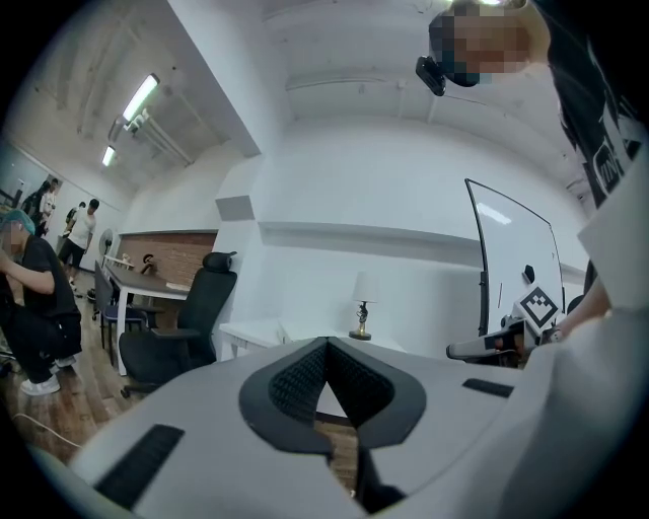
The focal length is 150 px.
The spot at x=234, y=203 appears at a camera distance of 3.8 feet.
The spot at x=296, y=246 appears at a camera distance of 4.2 feet.
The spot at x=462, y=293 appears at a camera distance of 3.1 feet.
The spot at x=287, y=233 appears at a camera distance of 4.4 feet.
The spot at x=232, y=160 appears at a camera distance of 5.4 feet.
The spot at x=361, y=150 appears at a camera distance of 4.2 feet.
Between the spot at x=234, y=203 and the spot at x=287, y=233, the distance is 1.7 feet.
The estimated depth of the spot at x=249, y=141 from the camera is 3.7 feet.
